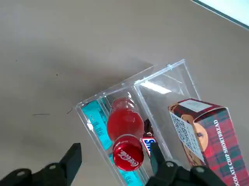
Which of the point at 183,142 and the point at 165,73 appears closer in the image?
the point at 183,142

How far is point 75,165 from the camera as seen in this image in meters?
0.129

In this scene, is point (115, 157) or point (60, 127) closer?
point (115, 157)

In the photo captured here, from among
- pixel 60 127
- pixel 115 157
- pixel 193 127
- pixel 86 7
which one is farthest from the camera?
pixel 60 127

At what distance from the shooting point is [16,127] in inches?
15.30

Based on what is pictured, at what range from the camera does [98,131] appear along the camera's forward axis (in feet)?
1.183

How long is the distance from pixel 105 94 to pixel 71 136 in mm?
147

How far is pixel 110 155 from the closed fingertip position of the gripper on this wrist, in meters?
0.270

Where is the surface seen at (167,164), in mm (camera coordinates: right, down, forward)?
(28, 48, 100)

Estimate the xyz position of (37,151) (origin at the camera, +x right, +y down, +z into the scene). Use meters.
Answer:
(-0.234, 0.155, 0.399)

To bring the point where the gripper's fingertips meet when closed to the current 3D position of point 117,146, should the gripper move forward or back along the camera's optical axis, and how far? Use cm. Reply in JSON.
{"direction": "back", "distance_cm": 2.4}

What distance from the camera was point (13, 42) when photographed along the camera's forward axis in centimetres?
36.2

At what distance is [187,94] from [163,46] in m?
0.140

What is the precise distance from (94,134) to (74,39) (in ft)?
0.806

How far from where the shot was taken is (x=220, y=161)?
164mm

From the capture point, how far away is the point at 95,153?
0.406 meters

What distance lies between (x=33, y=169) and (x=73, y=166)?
378 mm

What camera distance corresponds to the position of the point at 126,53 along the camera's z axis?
0.375 meters

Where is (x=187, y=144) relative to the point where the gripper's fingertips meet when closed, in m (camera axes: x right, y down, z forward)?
(0.095, 0.017, 0.052)

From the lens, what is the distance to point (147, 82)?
0.384 m

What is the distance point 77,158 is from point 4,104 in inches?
14.26

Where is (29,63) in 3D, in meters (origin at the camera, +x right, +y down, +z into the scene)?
(-0.236, -0.075, 0.369)

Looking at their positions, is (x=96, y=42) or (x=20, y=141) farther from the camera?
(x=20, y=141)

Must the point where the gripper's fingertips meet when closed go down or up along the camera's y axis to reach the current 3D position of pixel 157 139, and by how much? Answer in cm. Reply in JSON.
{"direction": "down", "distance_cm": 3.8}

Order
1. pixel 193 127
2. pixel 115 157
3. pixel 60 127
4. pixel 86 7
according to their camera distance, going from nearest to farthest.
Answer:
pixel 115 157 → pixel 193 127 → pixel 86 7 → pixel 60 127

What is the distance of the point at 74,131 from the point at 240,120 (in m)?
0.448

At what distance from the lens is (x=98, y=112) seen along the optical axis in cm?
35.2
